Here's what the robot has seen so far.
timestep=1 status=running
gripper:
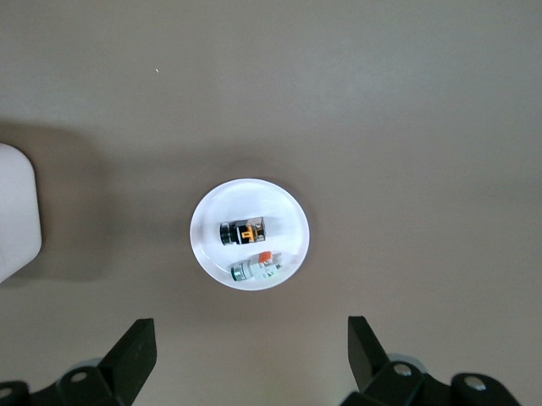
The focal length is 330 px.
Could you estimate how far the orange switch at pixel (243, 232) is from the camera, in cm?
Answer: 48.5
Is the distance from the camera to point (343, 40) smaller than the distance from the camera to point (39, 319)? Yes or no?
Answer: Yes
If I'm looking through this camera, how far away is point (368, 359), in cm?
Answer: 11.4
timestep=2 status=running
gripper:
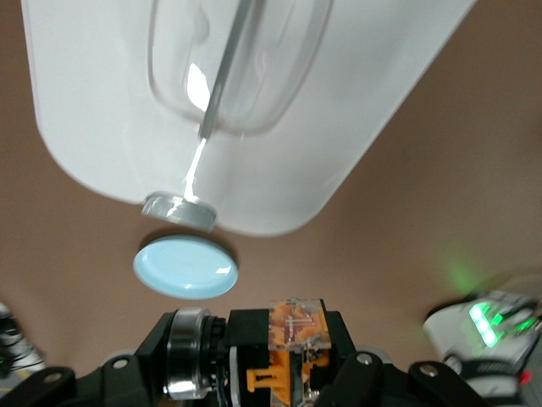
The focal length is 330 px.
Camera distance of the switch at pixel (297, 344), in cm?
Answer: 12.1
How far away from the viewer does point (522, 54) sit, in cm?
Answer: 34.9
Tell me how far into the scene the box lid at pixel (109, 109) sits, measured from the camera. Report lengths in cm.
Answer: 23.2
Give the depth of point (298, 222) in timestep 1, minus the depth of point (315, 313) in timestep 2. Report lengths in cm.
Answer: 37.0
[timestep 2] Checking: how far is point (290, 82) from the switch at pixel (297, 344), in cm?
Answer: 16.5
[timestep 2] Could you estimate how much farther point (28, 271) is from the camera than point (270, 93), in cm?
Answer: 40.8
